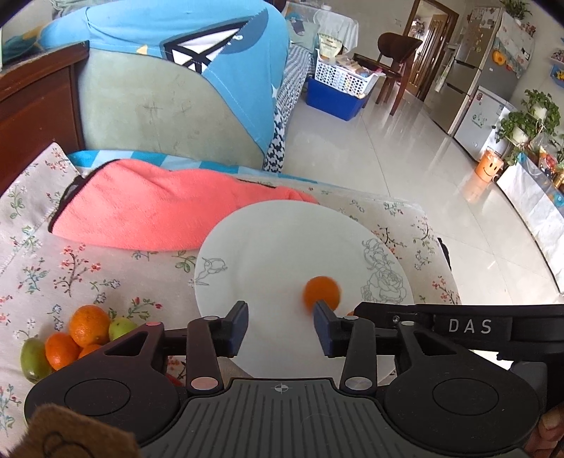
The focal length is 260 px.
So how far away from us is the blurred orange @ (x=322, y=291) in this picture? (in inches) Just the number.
8.2
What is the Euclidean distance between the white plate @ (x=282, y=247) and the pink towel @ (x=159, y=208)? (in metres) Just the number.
0.126
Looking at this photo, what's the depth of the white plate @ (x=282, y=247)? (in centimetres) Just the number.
25.8
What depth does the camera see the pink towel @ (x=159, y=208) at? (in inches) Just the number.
9.1
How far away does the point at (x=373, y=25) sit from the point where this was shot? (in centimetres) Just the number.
290.2
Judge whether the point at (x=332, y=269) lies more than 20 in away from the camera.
no
